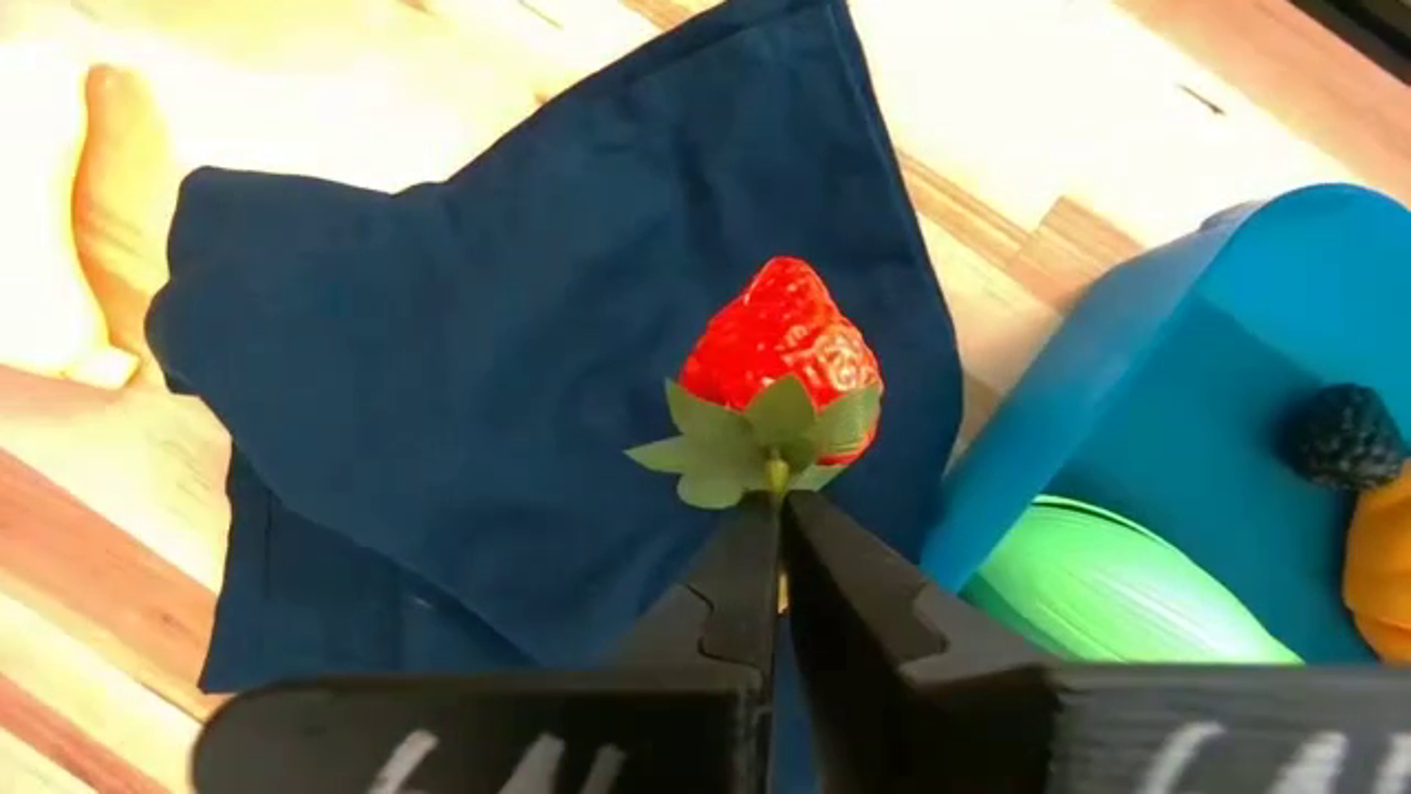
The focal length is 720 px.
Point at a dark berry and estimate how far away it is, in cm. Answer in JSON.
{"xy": [1334, 433], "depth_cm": 18.1}
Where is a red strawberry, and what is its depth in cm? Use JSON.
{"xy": [777, 351], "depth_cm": 10.7}
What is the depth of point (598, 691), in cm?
3.5
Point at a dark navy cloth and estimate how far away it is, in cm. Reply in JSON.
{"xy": [508, 351], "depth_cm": 18.3}
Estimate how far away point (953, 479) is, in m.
0.192
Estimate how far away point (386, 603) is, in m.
0.218
